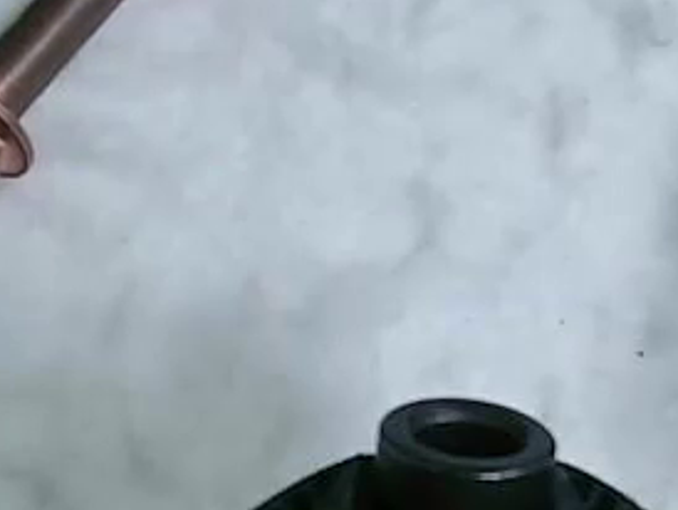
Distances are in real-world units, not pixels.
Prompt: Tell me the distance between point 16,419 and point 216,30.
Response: 73 millimetres

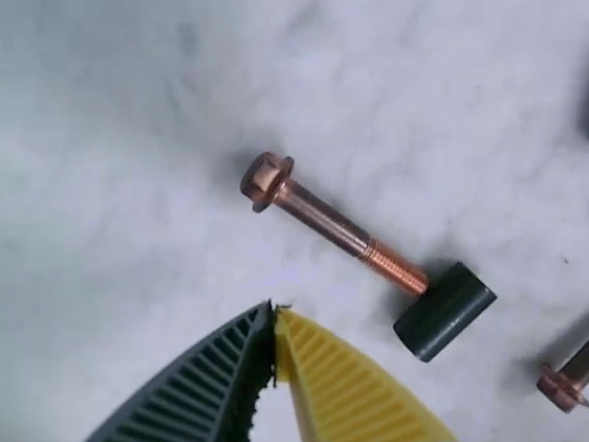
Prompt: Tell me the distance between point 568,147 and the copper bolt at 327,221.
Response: 88 millimetres

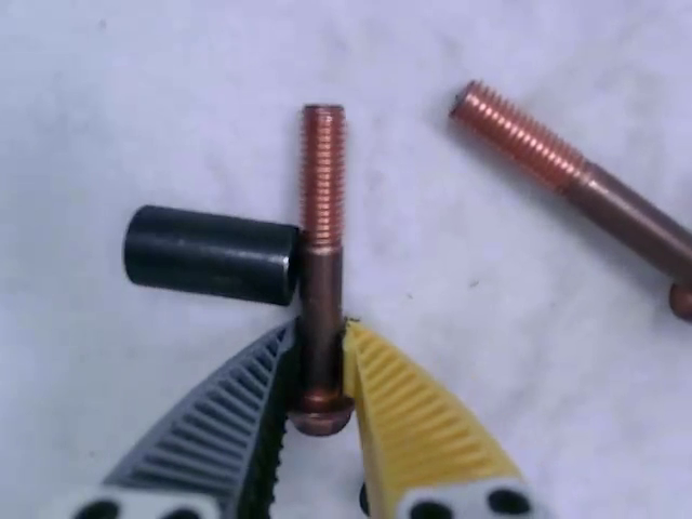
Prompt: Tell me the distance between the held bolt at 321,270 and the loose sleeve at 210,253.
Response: 24 millimetres

